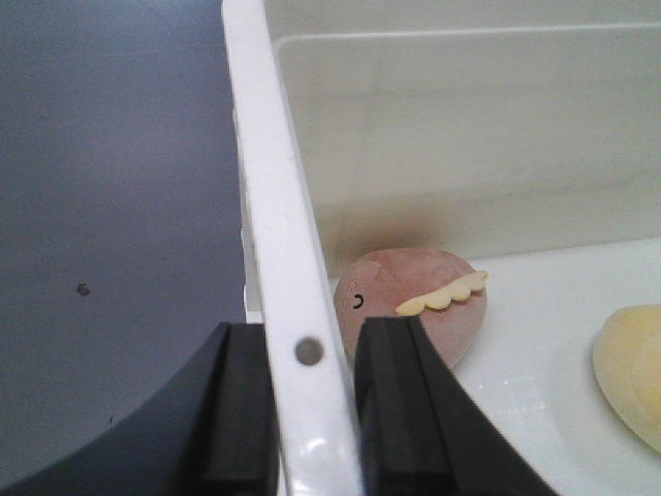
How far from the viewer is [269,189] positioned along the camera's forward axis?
126 millimetres

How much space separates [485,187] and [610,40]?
4.54 inches

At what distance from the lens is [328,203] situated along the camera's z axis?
1.004 ft

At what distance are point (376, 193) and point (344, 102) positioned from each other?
8.8 cm

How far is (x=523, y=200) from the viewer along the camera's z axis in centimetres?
37.4

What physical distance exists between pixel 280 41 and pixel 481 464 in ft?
0.541

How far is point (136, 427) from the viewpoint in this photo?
0.075 m

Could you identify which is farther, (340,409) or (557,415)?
(557,415)

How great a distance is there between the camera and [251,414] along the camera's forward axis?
0.084 m

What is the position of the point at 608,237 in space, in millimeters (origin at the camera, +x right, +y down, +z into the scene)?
(315, 13, 558)

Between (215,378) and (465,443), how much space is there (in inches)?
1.68

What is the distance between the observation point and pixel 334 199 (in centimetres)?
30.5

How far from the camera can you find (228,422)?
0.082 m

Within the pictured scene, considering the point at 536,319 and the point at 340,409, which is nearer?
the point at 340,409

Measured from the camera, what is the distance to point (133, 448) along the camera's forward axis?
6.9cm

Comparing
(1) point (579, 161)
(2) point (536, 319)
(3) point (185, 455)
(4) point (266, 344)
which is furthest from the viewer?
(2) point (536, 319)

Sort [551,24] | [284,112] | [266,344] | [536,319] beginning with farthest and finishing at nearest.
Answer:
[536,319]
[551,24]
[284,112]
[266,344]

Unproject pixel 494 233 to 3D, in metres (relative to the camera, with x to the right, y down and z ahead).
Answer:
(0.154, 0.007, 0.448)

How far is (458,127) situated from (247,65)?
143mm

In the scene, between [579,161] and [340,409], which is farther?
[579,161]

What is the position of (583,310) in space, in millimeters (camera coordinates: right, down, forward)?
(238, 77, 462)

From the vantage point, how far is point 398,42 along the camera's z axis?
0.207 m
